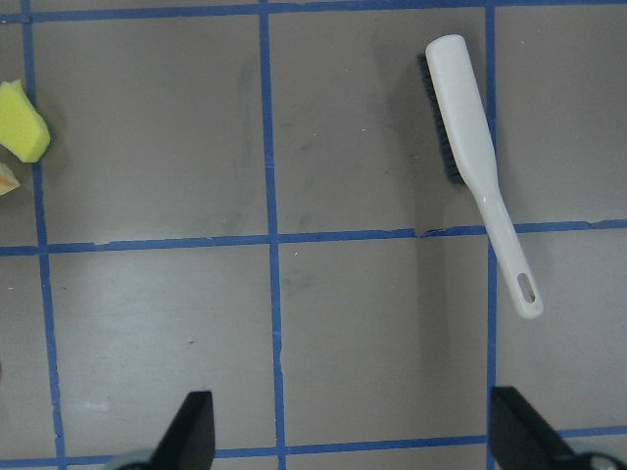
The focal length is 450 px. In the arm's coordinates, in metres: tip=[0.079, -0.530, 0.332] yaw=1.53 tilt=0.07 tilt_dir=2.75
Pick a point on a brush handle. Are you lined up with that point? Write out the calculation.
Brush handle: at (510, 255)
Where the gripper would land: (320, 280)
Offset right in the image ≈ 0.174 m
Offset up in the image ≈ 0.030 m
Image right, in the arm's axes = (cos(yaw), sin(yaw)) = (cos(1.53), sin(1.53)) = (0.041, 0.999)
Image up, in the arm's axes = (-sin(yaw), cos(yaw)) = (-0.999, 0.041)
Move = offset right * image right + offset up * image up = 0.174 * (0.041, 0.999) + 0.030 * (-0.999, 0.041) = (-0.023, 0.175) m
Goal = tip + move = (0.079, -0.530) + (-0.023, 0.175) = (0.056, -0.355) m
Length of the move = sqrt((-0.023)^2 + 0.175^2) = 0.177 m
Lined up (within 0.02 m)? 0.177 >= 0.02, so no
